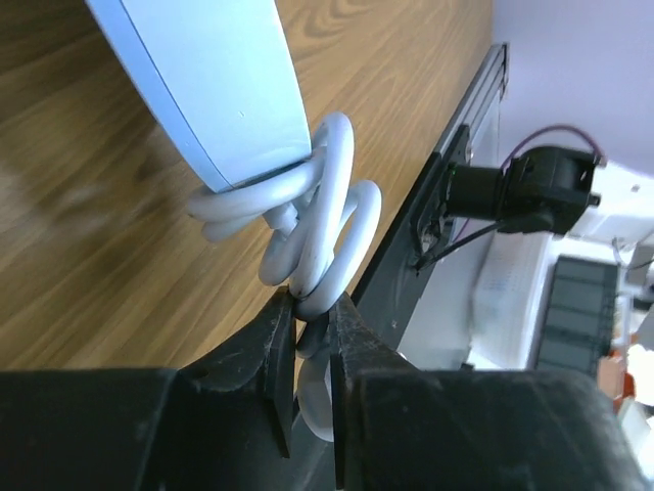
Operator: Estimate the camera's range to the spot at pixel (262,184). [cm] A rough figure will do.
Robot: Around 10 cm.
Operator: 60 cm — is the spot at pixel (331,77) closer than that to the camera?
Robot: Yes.
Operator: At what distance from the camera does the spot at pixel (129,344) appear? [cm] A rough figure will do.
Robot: Around 16 cm.
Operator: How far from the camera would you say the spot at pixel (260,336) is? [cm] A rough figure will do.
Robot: Around 10 cm.
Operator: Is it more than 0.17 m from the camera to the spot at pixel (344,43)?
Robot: Yes.
